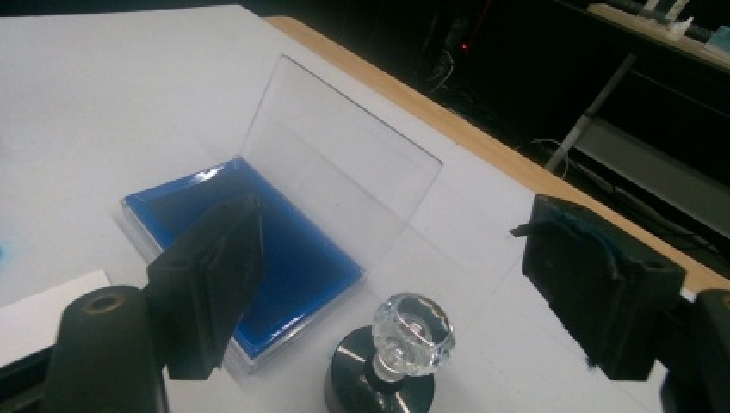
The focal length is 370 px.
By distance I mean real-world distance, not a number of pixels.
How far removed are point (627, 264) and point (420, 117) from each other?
418 mm

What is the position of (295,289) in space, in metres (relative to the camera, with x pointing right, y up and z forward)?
(-0.039, -0.047, 0.212)

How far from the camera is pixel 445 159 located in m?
0.380

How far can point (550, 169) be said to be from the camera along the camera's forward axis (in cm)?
158.0

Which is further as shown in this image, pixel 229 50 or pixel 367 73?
pixel 367 73

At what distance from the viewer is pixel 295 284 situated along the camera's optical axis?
0.214 m

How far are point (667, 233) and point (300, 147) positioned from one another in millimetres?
1763

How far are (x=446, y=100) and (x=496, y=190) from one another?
67.11 inches

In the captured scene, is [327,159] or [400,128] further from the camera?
[400,128]

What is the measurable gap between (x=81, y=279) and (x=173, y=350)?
0.582ft

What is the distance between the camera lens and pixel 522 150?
1754mm

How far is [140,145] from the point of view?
0.287 meters

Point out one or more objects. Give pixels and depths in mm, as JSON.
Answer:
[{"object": "stamp", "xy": [396, 353], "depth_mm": 144}]

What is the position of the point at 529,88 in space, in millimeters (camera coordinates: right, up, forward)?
(735, 528, 1647)

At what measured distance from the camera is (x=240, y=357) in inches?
7.35

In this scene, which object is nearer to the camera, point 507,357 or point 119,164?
point 507,357

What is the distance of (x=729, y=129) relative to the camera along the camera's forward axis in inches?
48.18

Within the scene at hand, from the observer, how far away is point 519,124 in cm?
174.6
